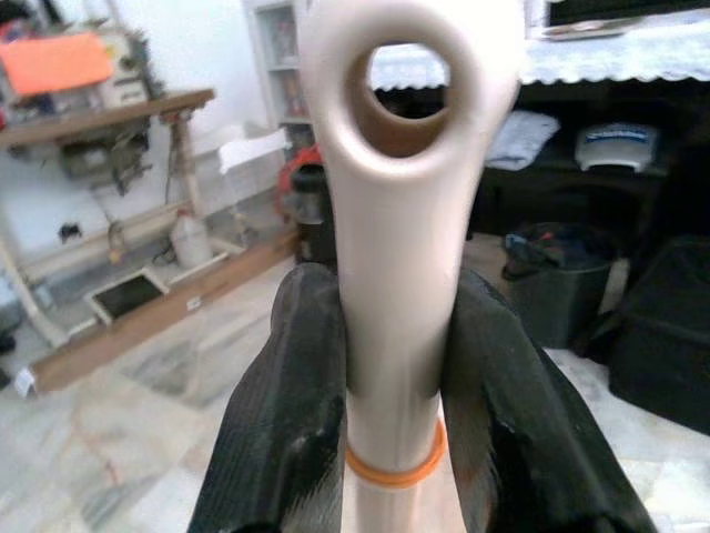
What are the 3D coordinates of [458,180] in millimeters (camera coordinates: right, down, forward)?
(14, -12, 63)

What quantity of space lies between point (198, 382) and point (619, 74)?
52.97 inches

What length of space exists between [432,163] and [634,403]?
116.3 centimetres

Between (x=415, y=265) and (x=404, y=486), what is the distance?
0.064 meters

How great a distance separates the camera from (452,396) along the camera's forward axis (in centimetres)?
8.2

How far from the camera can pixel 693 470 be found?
2.882 ft

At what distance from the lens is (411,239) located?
0.066 meters

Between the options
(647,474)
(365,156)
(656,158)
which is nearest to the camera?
(365,156)

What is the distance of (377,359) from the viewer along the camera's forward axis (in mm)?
81

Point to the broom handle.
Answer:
[393,222]

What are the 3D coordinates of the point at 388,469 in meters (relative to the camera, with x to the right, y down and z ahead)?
(0.006, 0.046, 0.102)

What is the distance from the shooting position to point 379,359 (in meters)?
0.080

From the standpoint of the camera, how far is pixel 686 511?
0.825m

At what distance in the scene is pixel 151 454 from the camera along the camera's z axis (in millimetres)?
1056

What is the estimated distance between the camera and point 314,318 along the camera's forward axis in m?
0.077

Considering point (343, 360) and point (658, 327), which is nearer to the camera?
point (343, 360)

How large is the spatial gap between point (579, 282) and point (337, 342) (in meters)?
1.117

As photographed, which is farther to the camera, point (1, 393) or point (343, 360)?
point (1, 393)
